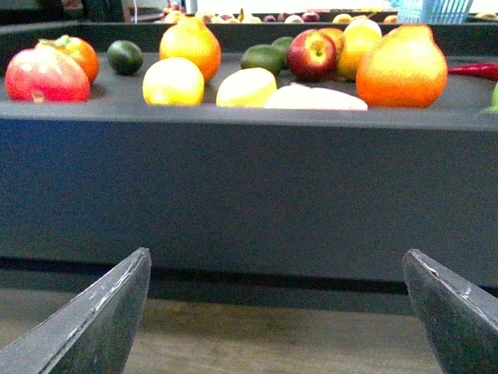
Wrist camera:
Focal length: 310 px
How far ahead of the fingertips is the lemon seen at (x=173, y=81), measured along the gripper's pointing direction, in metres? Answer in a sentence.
The approach-axis offset between the TCP and the lemon seen at (x=173, y=81) is 0.31 m.
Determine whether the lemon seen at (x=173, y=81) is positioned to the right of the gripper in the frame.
No
